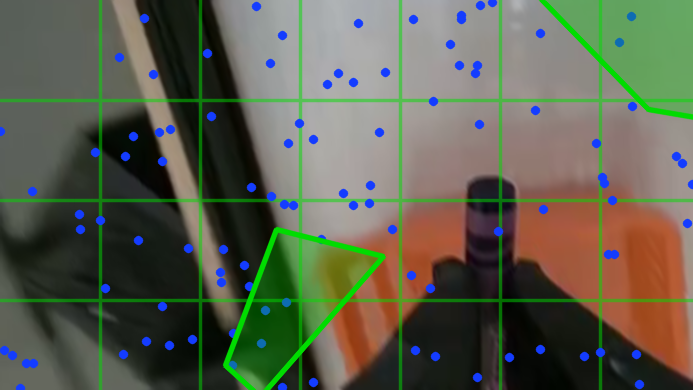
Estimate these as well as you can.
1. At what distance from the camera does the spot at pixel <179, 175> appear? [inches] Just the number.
10.2
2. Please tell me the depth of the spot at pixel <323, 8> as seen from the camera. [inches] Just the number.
9.0
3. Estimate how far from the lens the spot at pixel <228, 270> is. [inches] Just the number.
10.8
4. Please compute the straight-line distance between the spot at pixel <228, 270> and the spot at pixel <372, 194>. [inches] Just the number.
3.0
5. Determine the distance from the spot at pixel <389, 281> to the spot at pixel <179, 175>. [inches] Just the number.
3.9
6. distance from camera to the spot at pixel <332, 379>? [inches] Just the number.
11.8
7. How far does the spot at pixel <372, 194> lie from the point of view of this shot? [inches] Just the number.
9.9
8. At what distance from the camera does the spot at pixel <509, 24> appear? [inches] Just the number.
8.0
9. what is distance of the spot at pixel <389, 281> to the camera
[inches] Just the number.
9.5
